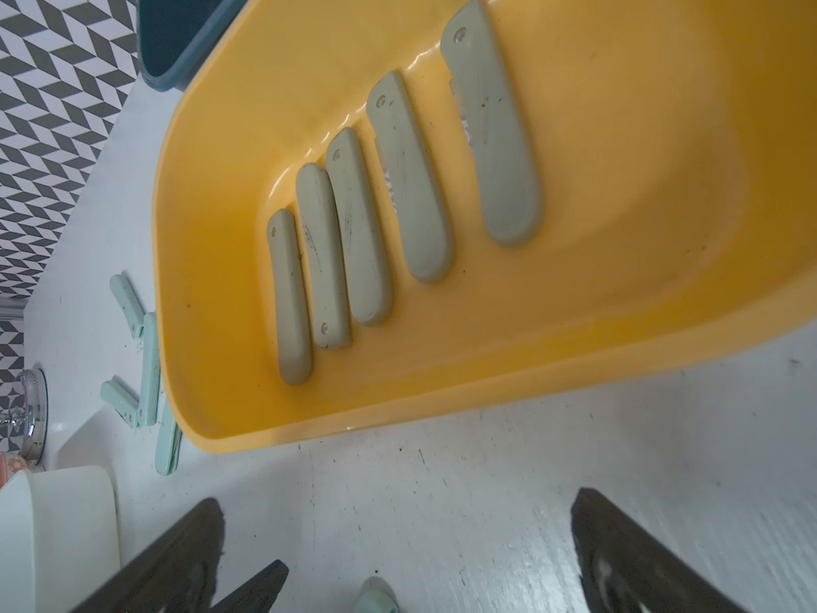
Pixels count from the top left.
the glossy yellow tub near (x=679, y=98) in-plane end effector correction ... 9.4cm right; 9.6cm up
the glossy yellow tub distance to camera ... 10.7cm
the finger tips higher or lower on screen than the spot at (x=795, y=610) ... higher
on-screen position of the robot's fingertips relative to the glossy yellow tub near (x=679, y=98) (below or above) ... below
